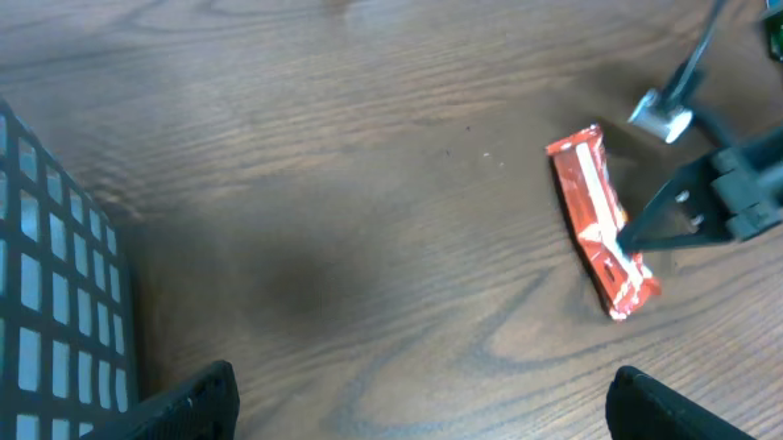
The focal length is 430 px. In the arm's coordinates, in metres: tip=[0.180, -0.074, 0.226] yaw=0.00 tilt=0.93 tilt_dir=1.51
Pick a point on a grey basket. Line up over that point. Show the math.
Grey basket: at (69, 373)
Spot straight below the gripper: (394, 433)
Error right in the picture: about -0.159 m
Error up in the picture: about 0.020 m
Picture right, in the arm's axes = (cos(yaw), sin(yaw)) = (cos(0.00), sin(0.00)) = (1.000, 0.000)
Picture up, in the arm's axes = (-sin(yaw), cos(yaw)) = (0.000, 1.000)
Move = error right * picture right + error up * picture up = -0.159 * (1.000, 0.000) + 0.020 * (0.000, 1.000) = (-0.159, 0.020) m
Goal = tip + move = (0.180, -0.074) + (-0.159, 0.020) = (0.021, -0.054) m
Distance to move = sqrt((-0.159)^2 + 0.020^2) = 0.160 m
Lined up to begin with (within 0.02 m)? 0.160 >= 0.02, so no
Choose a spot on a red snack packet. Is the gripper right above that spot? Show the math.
Red snack packet: at (625, 282)
Spot straight below the gripper: (394, 433)
Error right in the picture: about 0.190 m
Error up in the picture: about 0.118 m
Picture right, in the arm's axes = (cos(yaw), sin(yaw)) = (cos(0.00), sin(0.00)) = (1.000, 0.000)
Picture up, in the arm's axes = (-sin(yaw), cos(yaw)) = (0.000, 1.000)
Move = error right * picture right + error up * picture up = 0.190 * (1.000, 0.000) + 0.118 * (0.000, 1.000) = (0.190, 0.118) m
Goal = tip + move = (0.180, -0.074) + (0.190, 0.118) = (0.370, 0.044) m
Distance to move = sqrt(0.190^2 + 0.118^2) = 0.224 m
Lined up (within 0.02 m)? 0.224 >= 0.02, so no
